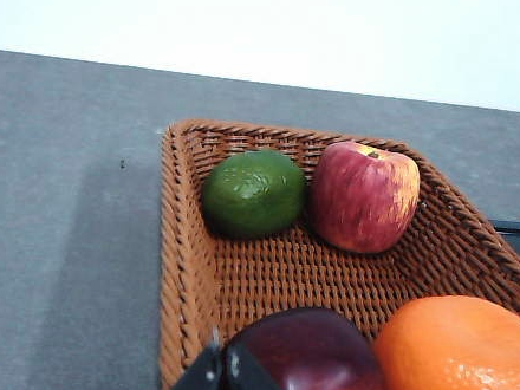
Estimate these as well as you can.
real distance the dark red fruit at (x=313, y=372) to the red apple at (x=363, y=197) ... 0.165 meters
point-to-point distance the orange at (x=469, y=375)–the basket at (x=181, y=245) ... 0.135 meters
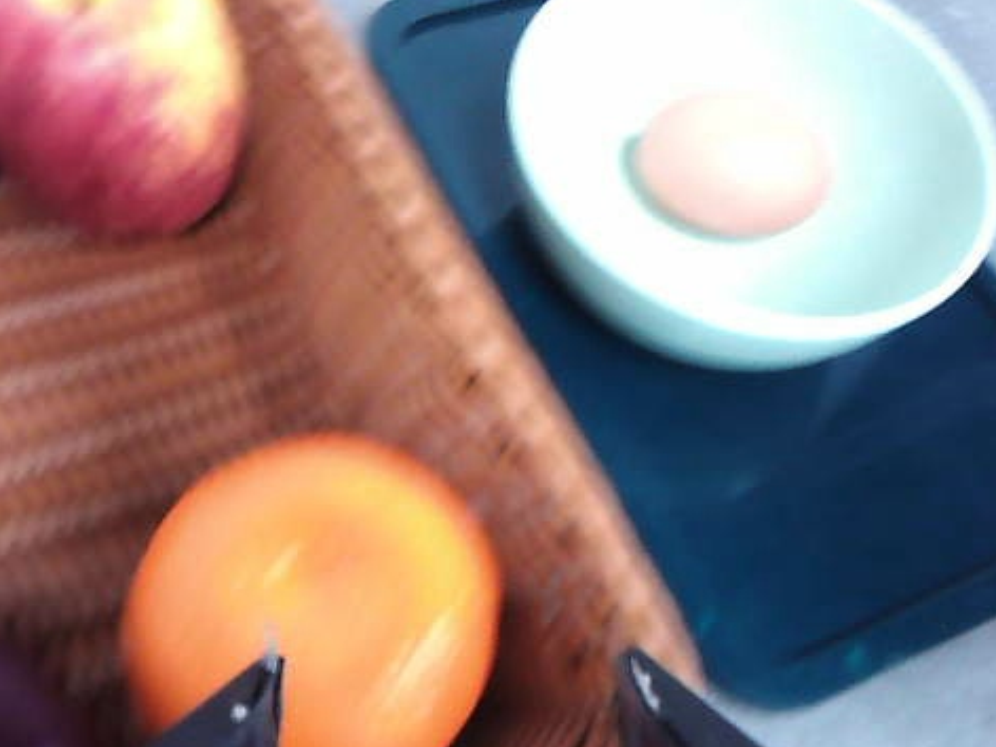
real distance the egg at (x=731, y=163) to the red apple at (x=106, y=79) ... 0.199 meters
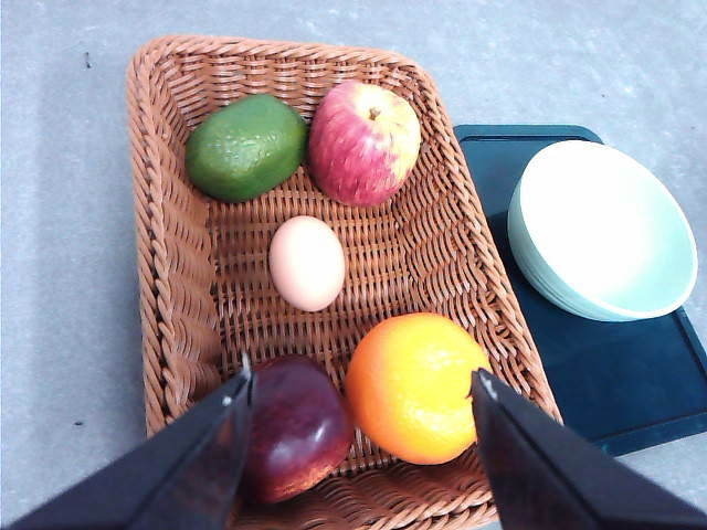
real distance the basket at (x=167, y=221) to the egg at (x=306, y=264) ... 0.075 meters
